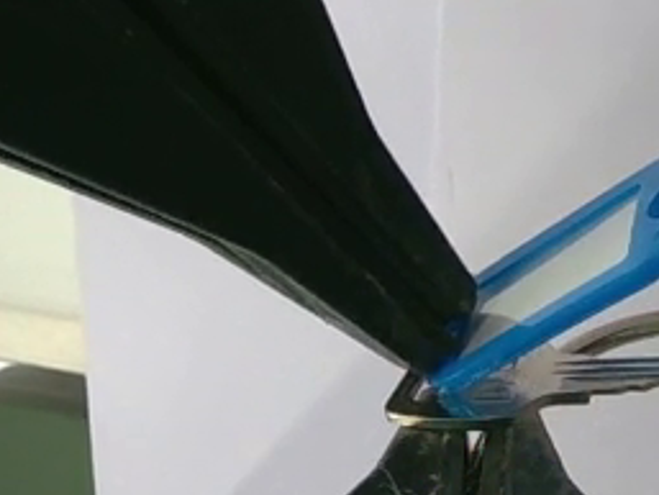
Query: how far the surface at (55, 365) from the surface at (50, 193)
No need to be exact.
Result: The distance is about 19 cm.
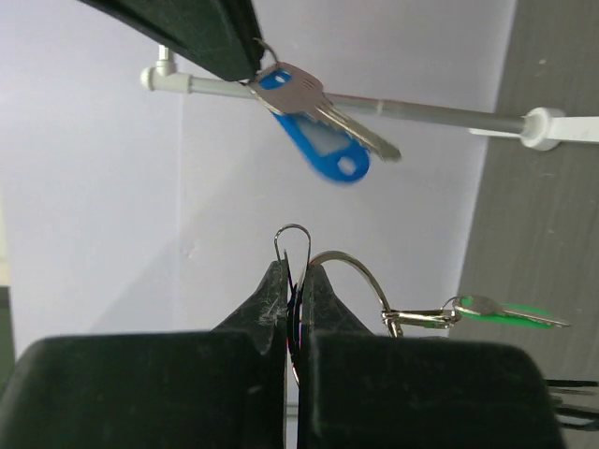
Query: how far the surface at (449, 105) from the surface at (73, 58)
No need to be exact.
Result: The distance is about 70 cm.
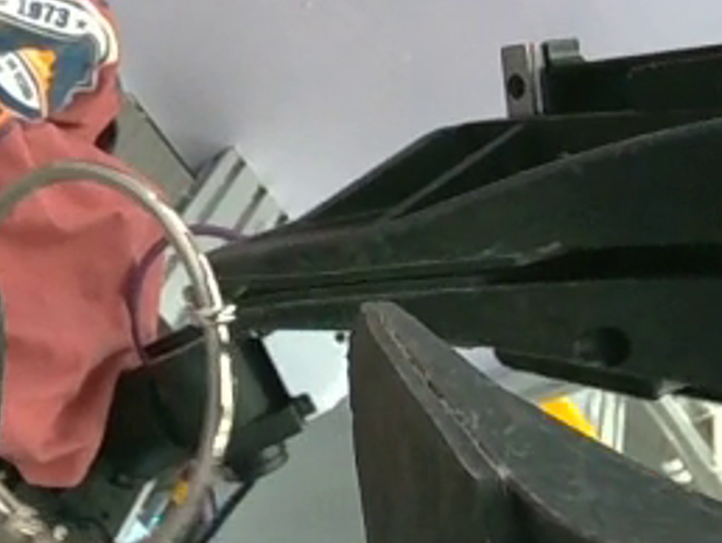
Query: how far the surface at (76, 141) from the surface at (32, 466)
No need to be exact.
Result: The distance is about 20 cm.
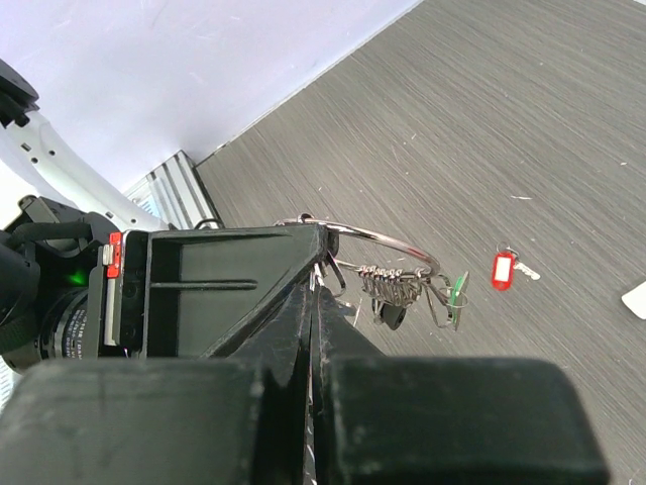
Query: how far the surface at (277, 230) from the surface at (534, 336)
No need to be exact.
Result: The distance is about 40 cm.
